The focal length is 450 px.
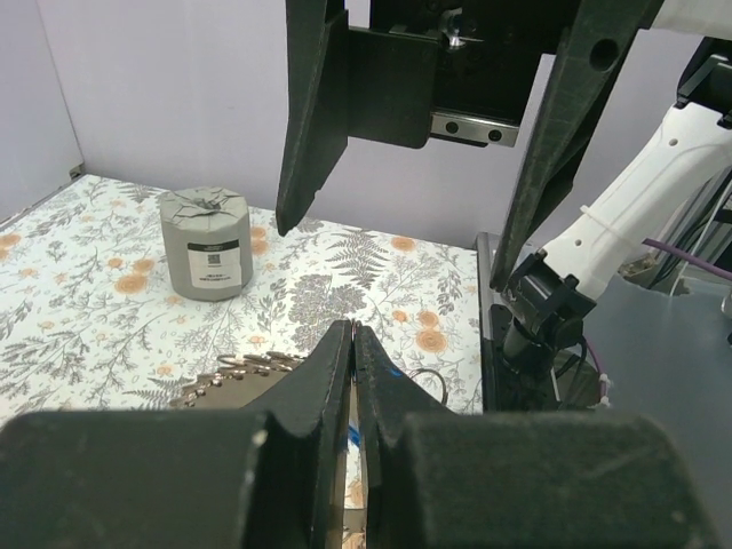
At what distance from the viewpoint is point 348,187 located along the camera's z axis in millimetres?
769

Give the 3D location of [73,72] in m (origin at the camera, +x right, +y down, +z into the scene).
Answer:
(-0.471, -0.342, 0.736)

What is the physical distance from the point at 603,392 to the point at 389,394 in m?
0.557

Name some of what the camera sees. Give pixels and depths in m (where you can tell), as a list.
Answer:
- grey round cylinder [207,243]: 0.531 m
- keyring [235,379]

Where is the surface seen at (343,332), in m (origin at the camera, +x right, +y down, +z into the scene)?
(-0.004, 0.016, 0.131)

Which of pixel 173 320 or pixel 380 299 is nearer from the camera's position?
pixel 173 320

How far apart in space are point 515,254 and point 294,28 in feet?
0.369

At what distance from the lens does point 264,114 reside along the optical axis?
718 millimetres

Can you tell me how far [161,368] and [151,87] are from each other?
0.486 metres

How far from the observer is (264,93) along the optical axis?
69.8cm

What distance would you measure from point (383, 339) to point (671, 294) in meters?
0.507

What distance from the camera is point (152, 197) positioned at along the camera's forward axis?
0.771 meters

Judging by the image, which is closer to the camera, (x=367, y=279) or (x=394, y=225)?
(x=367, y=279)

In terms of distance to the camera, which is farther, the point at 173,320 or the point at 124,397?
the point at 173,320

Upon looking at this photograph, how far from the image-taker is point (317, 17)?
15.9 cm

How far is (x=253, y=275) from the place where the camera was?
64.1cm

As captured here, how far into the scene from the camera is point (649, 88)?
0.611 meters

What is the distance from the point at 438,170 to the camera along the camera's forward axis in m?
0.728
